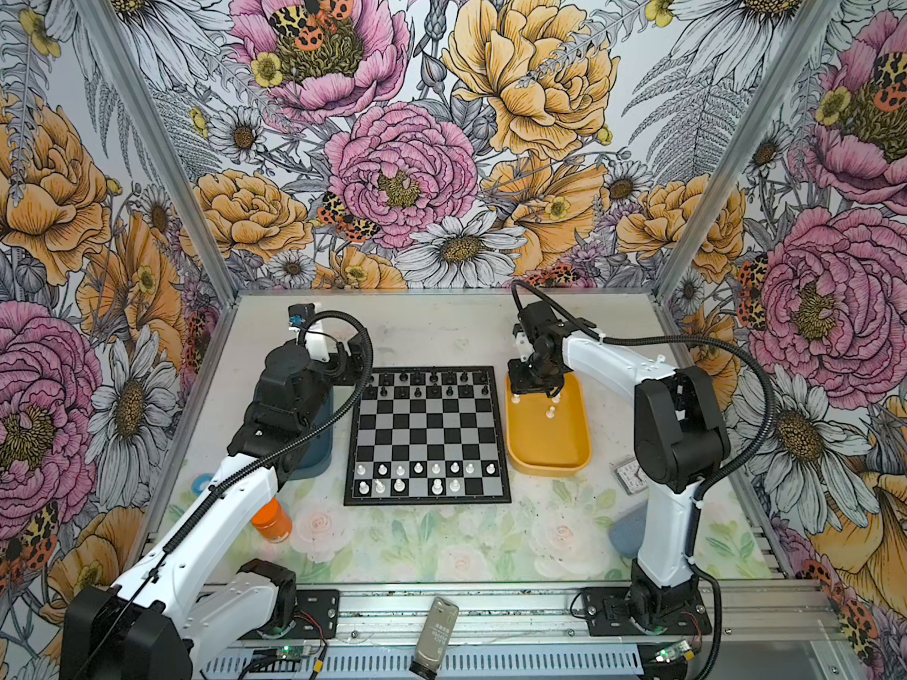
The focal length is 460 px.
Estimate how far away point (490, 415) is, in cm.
97.8
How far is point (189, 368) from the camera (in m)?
1.08
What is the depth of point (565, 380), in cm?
88.2
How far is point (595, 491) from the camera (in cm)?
89.3
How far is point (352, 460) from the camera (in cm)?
90.7
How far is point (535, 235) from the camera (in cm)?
114.0
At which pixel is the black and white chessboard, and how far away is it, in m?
(439, 439), 0.939 m
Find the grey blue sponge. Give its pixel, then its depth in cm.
(627, 532), 83.4 cm
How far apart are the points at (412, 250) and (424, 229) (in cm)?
7.7
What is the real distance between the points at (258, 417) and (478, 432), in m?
0.48
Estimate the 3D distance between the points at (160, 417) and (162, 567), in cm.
62.1
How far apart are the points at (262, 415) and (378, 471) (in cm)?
34.5
